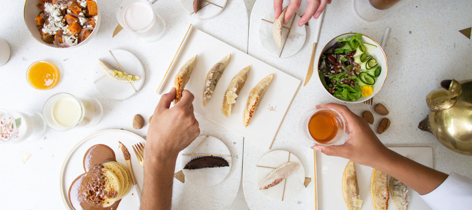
In the real world, how long is the glass of milk at <71, 112> (centimeters)? Reply in plain English.
The overall length of the glass of milk at <71, 112> works out to 13 centimeters.
The round marble plate at <115, 85>: how wide (centimeters)? Reply in plain English.
Measured across, the round marble plate at <115, 85> comes to 11 centimeters.
Distance of the small marble coaster at <285, 184> from the lens (centimeters)? Reply in plain English.
The depth of the small marble coaster at <285, 184> is 54 centimeters.
Could a parallel gripper set to 6.5 centimeters close around the white ceramic bowl at <374, 53>?
nope
Longest visible extent of the crescent-shaped pastry at <256, 98> (centimeters)? Reply in plain English.
Lengthwise, the crescent-shaped pastry at <256, 98> comes in at around 12 centimeters.
Tell me how wide the small marble coaster at <285, 184> is. Answer in centimeters. Reply in plain English.
A grasp on the small marble coaster at <285, 184> requires a jaw opening of about 11 centimeters.
How far is the white ceramic bowl at <374, 53> from me, looking through this camera (centimeters)? Reply in plain English.
From the lens, the white ceramic bowl at <374, 53> is about 52 centimeters away.
Can I get the width of the glass of milk at <71, 112> (centimeters)? Reply in plain English.
A gripper closing on the glass of milk at <71, 112> needs an opening of about 7 centimeters.
